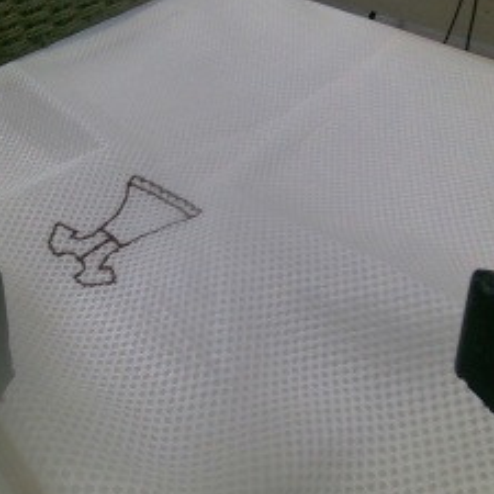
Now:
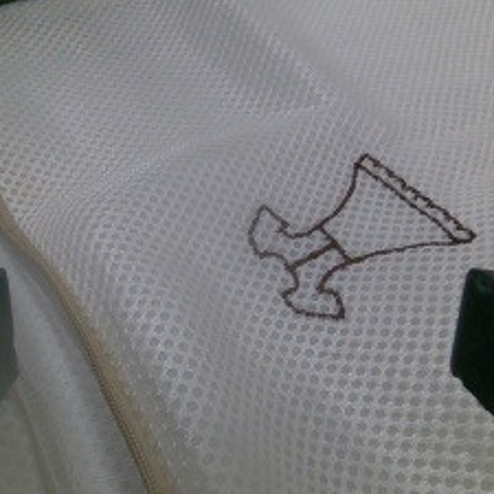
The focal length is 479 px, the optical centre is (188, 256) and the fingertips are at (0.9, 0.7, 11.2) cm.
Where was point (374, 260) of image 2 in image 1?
[137, 241]
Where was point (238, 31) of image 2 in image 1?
[42, 109]
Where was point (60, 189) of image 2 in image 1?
out of view
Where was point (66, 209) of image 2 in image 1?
out of view
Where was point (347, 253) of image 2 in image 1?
[120, 241]
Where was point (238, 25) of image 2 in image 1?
[41, 105]
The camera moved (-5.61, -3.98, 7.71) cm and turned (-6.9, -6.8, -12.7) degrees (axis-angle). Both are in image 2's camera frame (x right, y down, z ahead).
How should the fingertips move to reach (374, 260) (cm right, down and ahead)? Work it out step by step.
Match in image 1: (137, 241)
Lens distortion: small
Corrected for the turn = (137, 241) rotated by (6.9, 6.8, 12.7) degrees = (204, 179)
Shift in x = 204 - 374 = -170 px
Pixels from centre = 204 - 188 = 16 px
Depth = (focal length × move right - pixels from centre × move ahead) / shift = (479 × (-5.61) - 16 × 7.71) / (-170) = (-2687.19 - 123.36) / (-170) = -2810.55 / (-170) = 16.5 cm
Right of the camera = (x - centre x) × depth / focal length = (374 - 188) × 16.5 / 479 = 6.4 cm
Down from the camera = (y - centre y) × depth / focal length = (260 - 256) × 16.5 / 479 = 0.1 cm
Offset = (right, down, depth) - fingertips = (6.4, 0.1, 16.5) - (0.9, 0.7, 11.2) = (5.5, -0.6, 5.3) cm
Between the fingers? no
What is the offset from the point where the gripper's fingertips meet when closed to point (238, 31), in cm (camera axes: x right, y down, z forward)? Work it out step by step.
Match in image 1: (42, 109)
Lens distortion: small
Corrected for the turn = (42, 109) rotated by (6.9, 6.8, 12.7) degrees = (139, 25)
Shift in x = 139 - 238 = -99 px
Pixels from centre = 139 - 188 = -49 px
Depth = (focal length × move right - pixels from centre × move ahead) / shift = (479 × (-5.61) - (-49) × 7.71) / (-99) = (-2687.19 - (-377.79)) / (-99) = -2309.4 / (-99) = 23.3 cm
Right of the camera = (x - centre x) × depth / focal length = (238 - 188) × 23.3 / 479 = 2.4 cm
Down from the camera = (y - centre y) × depth / focal length = (31 - 256) × 23.3 / 479 = -10.9 cm
Offset = (right, down, depth) - fingertips = (2.4, -10.9, 23.3) - (0.9, 0.7, 11.2) = (1.5, -11.6, 12.1) cm
Between the fingers? no
